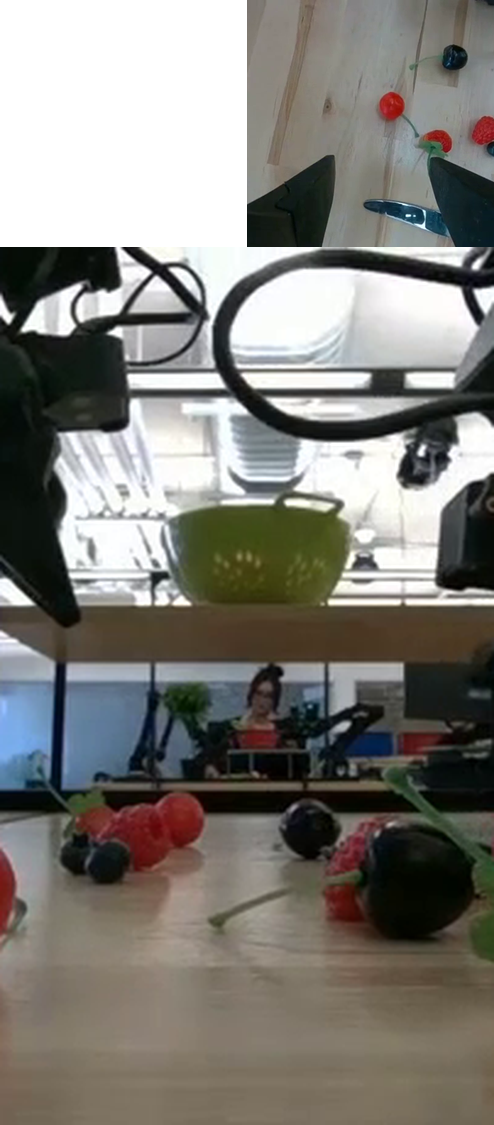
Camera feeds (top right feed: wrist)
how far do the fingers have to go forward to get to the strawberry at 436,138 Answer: about 9.7 centimetres
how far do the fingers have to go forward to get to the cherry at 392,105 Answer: about 10.7 centimetres
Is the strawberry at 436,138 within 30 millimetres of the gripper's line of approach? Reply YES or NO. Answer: NO
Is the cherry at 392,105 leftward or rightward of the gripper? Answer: right
